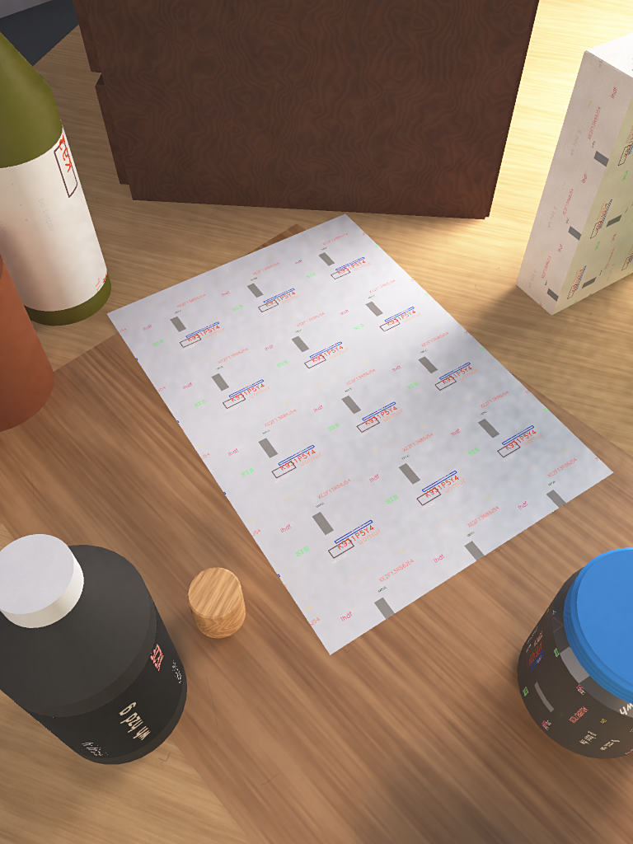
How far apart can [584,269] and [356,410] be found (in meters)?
0.190

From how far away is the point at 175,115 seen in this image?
1.791 feet

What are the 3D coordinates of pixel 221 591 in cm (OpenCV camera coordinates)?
(-4.9, 8.7, 37.7)

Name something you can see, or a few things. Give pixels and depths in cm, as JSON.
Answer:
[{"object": "cylinder", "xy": [217, 602], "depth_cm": 37.3}]

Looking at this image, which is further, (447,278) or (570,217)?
(447,278)

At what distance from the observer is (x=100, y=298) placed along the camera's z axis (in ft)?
1.750

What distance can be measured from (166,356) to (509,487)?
24.7 cm

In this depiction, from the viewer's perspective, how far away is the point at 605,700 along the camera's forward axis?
299mm

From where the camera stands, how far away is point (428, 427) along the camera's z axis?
0.474m

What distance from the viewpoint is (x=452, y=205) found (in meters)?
0.589

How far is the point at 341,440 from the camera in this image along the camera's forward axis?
468mm

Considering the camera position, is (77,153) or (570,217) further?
(77,153)

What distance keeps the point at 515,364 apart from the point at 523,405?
3.6 centimetres

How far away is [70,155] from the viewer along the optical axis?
459mm

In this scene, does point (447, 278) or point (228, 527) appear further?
point (447, 278)

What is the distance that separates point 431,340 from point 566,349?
94mm

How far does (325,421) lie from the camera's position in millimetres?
477

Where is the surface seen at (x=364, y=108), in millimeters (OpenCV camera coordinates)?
(35, -226, 528)
